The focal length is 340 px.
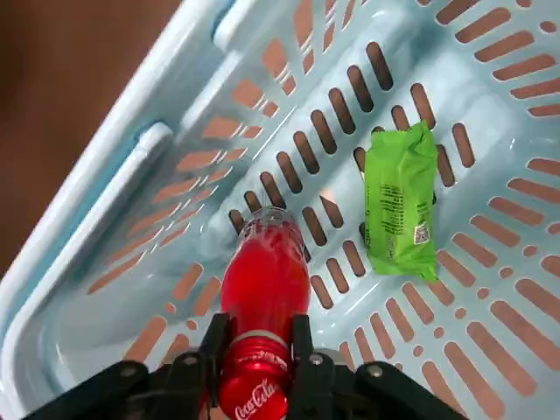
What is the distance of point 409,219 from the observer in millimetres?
240

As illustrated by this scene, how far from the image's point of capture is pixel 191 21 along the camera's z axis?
0.10 meters

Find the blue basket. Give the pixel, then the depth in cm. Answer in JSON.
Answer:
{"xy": [115, 179], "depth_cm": 11.2}

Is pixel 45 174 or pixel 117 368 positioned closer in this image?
pixel 117 368

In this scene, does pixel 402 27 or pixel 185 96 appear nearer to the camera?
pixel 185 96

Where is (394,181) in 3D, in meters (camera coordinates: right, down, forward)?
(0.080, -0.021, 0.239)

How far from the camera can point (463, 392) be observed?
18.7 centimetres

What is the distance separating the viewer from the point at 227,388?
0.366ft

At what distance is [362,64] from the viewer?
0.26 metres

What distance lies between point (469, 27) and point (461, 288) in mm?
173

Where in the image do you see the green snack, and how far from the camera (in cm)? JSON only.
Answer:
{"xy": [402, 213], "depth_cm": 24.0}

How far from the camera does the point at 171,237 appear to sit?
24.9cm

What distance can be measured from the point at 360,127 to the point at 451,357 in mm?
177

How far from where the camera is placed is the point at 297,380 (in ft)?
0.32

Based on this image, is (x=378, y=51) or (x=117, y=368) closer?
(x=117, y=368)

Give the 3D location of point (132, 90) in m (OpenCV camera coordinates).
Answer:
(-0.045, -0.037, 0.102)

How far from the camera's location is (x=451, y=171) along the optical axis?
0.28 metres

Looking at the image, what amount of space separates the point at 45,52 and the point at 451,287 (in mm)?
362

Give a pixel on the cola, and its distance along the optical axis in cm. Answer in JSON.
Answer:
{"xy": [263, 290], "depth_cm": 15.5}

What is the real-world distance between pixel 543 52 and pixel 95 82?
1.030 feet
